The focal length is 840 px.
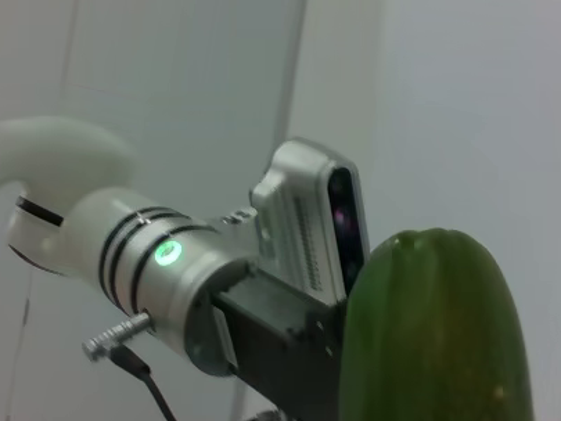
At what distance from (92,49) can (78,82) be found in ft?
0.20

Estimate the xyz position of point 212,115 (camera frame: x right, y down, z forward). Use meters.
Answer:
(-0.117, -0.163, 1.444)

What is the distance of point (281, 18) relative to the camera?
142.7 cm

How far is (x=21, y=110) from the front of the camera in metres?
1.43

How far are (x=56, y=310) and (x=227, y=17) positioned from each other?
574mm

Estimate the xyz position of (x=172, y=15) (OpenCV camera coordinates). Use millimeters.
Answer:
(-182, -327, 1418)

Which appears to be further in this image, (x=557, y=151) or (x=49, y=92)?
(x=49, y=92)

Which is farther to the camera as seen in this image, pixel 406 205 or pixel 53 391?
pixel 53 391

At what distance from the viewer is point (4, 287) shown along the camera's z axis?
1387 millimetres

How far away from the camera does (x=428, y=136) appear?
0.88 meters

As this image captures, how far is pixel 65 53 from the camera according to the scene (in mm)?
1453

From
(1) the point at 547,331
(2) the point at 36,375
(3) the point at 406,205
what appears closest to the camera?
(1) the point at 547,331

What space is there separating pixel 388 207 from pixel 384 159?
0.06 meters

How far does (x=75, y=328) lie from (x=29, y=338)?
76 millimetres

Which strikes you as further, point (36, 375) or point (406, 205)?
point (36, 375)

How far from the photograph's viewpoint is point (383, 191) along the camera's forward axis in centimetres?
95.3

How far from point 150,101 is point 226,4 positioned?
20.7cm

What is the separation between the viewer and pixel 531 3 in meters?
0.76

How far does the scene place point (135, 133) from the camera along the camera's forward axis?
1.43 meters

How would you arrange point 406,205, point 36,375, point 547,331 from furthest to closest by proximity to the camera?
point 36,375
point 406,205
point 547,331

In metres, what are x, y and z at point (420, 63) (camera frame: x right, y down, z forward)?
(0.152, -0.161, 0.934)

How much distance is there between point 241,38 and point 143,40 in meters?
0.17

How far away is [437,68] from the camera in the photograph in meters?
0.90
